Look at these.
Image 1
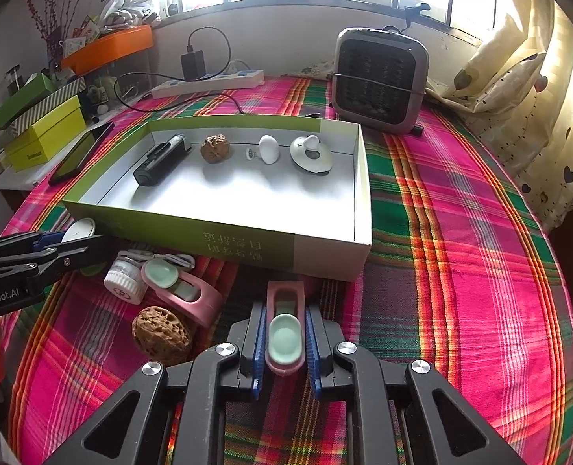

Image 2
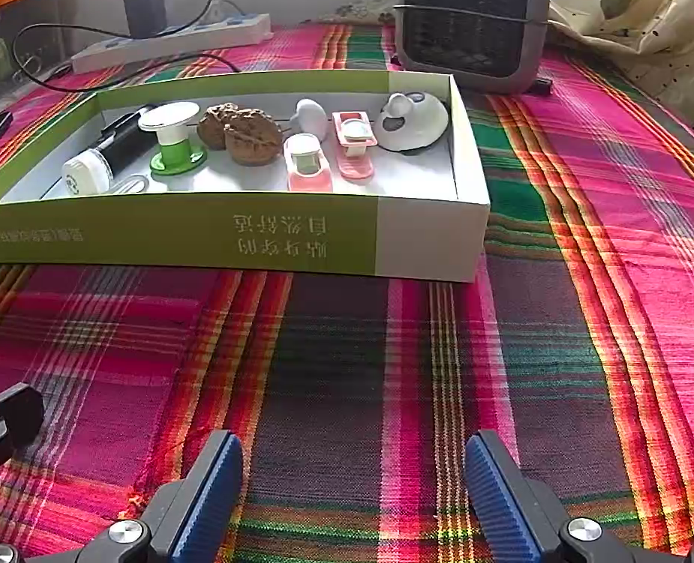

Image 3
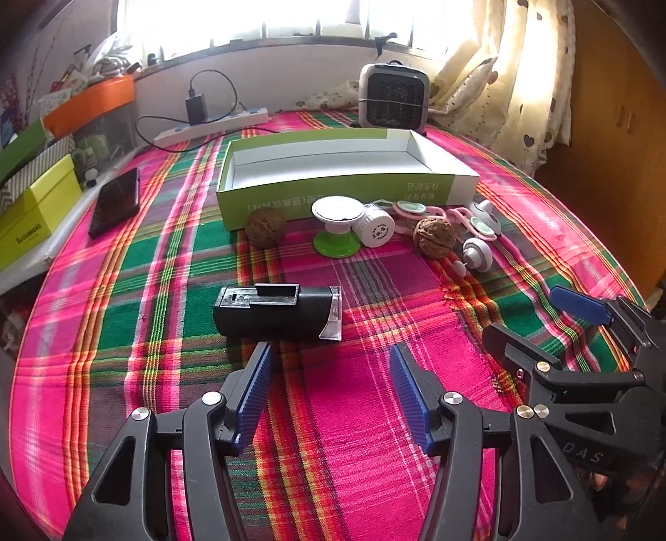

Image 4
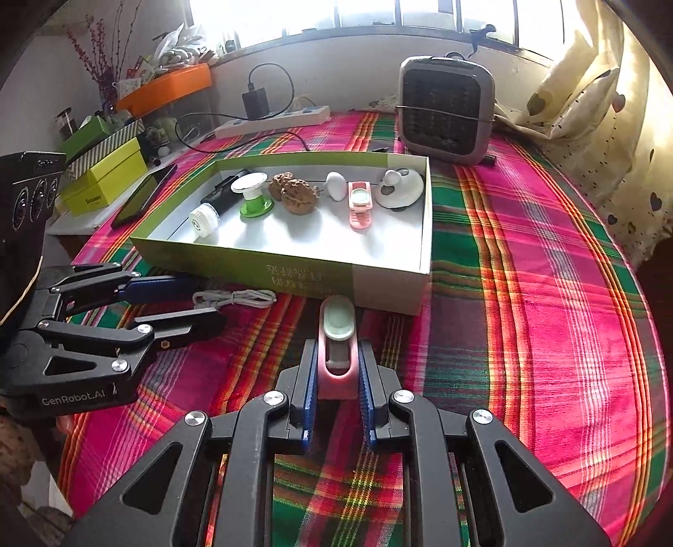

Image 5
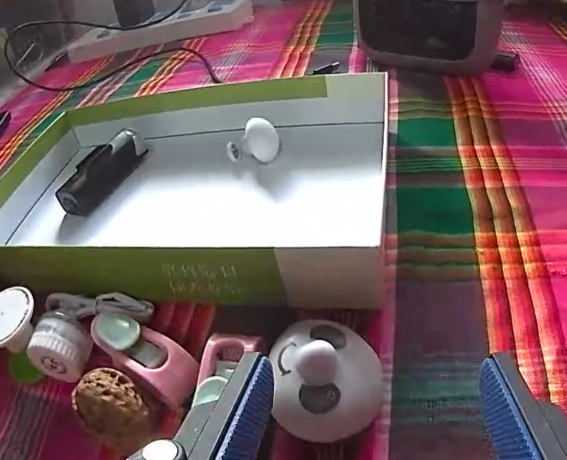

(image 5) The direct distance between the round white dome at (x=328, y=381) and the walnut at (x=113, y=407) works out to 7.3 cm.
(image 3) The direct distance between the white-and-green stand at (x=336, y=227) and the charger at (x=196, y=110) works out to 48.8 cm.
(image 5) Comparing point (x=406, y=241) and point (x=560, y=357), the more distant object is point (x=406, y=241).
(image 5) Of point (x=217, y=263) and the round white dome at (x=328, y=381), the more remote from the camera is point (x=217, y=263).
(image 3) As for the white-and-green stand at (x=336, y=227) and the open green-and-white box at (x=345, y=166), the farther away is the open green-and-white box.
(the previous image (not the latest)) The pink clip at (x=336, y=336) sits 11.2 cm from the camera.
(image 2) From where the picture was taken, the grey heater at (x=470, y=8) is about 29.1 cm away.
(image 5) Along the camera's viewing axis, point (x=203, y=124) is 30.1 cm out.
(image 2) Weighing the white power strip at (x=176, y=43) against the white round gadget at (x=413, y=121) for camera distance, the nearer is the white round gadget.
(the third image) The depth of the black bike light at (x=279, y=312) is 11.9 cm.
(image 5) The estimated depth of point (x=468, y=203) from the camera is 21.3 cm.
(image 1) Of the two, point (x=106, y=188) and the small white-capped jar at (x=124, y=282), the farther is point (x=106, y=188).
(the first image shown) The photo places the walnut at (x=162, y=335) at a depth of 9.0 cm.
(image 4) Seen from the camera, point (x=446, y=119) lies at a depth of 23.2 cm.
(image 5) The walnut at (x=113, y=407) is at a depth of 13.7 cm.
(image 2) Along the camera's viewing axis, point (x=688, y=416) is 12.2 cm out.
